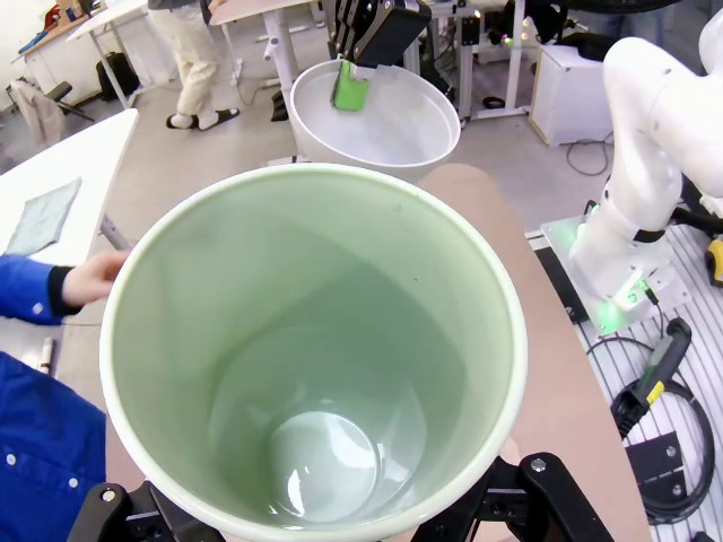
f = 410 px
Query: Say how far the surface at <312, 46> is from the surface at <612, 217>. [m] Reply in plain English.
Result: Straight-line distance, the surface at <312, 46> to the surface at <612, 217>: 2.96 m.
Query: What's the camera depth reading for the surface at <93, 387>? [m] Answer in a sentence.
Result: The range from the camera to the surface at <93, 387> is 1.41 m.
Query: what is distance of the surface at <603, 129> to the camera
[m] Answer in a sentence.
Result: In camera coordinates, the surface at <603, 129> has a depth of 1.84 m.
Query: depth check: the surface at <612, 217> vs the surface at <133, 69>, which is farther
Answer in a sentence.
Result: From the camera's viewpoint, the farther of the surface at <612, 217> and the surface at <133, 69> is the surface at <133, 69>.
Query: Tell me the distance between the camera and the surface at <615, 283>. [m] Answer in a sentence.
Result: The camera sees the surface at <615, 283> at a depth of 0.56 m.
